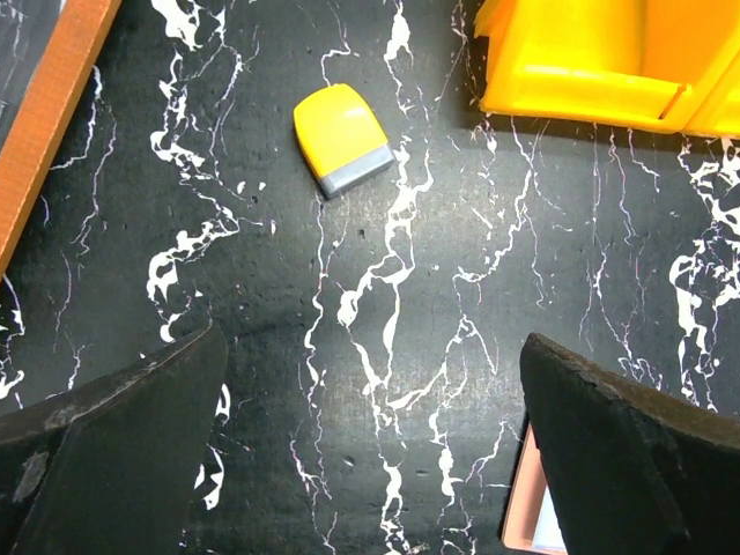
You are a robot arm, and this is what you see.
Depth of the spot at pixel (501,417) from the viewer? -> Approx. 305 millimetres
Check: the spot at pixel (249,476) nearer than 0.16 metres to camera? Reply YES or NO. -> NO
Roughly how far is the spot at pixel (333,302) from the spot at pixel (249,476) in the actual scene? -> Approx. 112 millimetres
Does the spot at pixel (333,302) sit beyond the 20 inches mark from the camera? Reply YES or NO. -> NO
